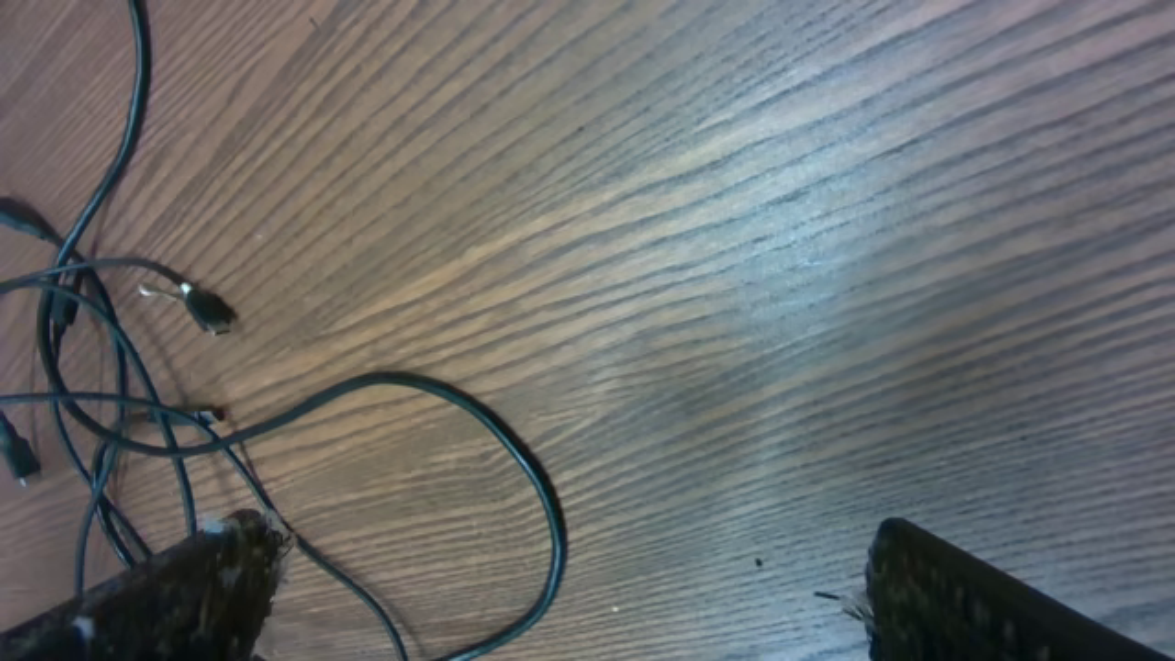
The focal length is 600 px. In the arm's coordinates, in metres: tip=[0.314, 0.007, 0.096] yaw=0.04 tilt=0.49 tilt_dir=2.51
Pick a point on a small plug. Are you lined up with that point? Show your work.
Small plug: pixel (210, 311)
Spot straight below the gripper: (711, 397)
Error right in the picture ≈ -0.238 m
Error up in the picture ≈ 0.019 m
Picture right, in the arm's axes = (cos(yaw), sin(yaw)) = (cos(0.04), sin(0.04)) = (0.999, 0.040)
Picture up, in the arm's axes = (-sin(yaw), cos(yaw)) = (-0.040, 0.999)
Move = error right × picture right + error up × picture up = -0.238 × (0.999, 0.040) + 0.019 × (-0.040, 0.999) = (-0.239, 0.009) m
Target = tip + move = (0.314, 0.007) + (-0.239, 0.009) = (0.075, 0.016) m
Length of the move = √((-0.239)² + 0.009²) = 0.239 m
Lined up (within 0.02 m)? 0.239 ≥ 0.02, so no
